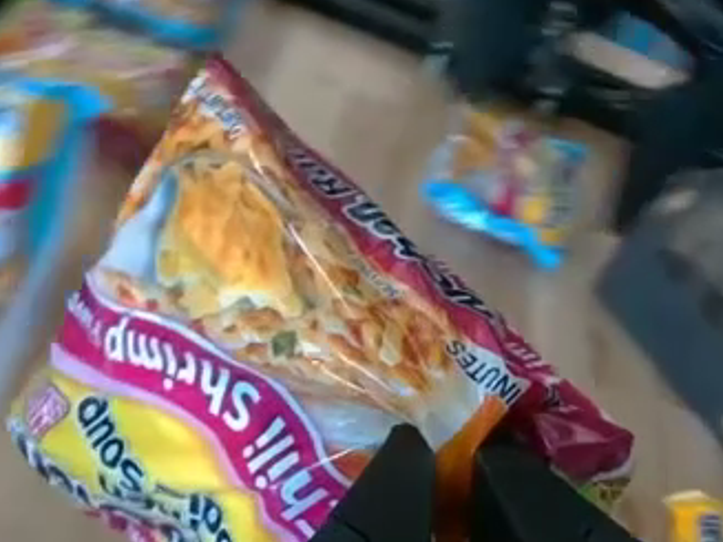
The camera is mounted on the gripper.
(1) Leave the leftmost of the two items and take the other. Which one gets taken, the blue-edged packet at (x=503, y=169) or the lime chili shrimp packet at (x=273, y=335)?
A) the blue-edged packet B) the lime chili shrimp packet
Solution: A
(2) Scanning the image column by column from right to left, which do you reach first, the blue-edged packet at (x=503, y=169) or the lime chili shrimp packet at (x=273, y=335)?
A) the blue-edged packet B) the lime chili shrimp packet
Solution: A
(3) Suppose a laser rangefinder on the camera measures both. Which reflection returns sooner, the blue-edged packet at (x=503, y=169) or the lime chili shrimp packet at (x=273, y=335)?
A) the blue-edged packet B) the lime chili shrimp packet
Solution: B
